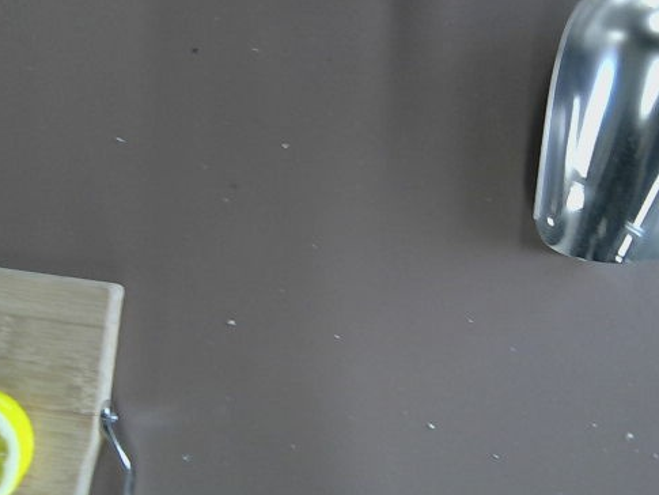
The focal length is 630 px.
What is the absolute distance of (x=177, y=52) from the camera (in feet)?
1.06

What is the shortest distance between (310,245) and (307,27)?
111mm

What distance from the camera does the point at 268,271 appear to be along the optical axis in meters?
0.33

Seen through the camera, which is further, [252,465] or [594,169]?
[252,465]

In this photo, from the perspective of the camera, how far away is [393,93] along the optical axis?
0.32 meters

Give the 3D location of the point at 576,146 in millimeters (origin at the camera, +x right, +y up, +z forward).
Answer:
(116, 47, 289)

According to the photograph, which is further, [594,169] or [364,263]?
[364,263]

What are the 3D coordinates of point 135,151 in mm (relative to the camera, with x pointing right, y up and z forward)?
(-100, 49, 326)

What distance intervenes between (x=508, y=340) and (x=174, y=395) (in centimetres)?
17.5

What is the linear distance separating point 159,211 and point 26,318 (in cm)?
8.3

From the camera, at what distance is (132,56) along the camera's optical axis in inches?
12.78

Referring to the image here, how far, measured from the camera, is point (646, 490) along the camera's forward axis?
1.046ft

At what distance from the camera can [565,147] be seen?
0.29 m

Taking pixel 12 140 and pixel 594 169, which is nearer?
pixel 594 169

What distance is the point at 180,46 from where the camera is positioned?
1.060 ft

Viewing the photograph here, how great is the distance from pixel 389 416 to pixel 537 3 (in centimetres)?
22.4

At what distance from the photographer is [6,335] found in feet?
1.05

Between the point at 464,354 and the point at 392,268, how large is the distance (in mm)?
58

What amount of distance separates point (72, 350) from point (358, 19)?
218 millimetres

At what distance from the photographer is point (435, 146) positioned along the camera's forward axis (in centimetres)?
31.8

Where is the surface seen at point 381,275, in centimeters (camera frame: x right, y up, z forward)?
(2.7, -1.4, 32.2)
